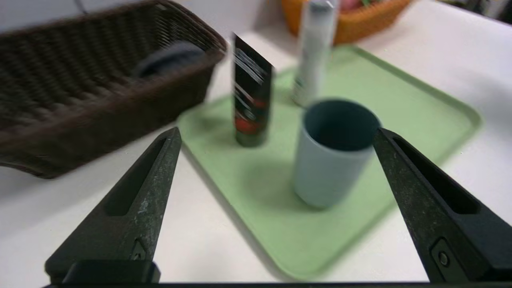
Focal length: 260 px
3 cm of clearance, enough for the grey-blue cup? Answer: No
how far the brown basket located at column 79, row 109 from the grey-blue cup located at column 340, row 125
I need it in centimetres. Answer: Approx. 25.4 cm
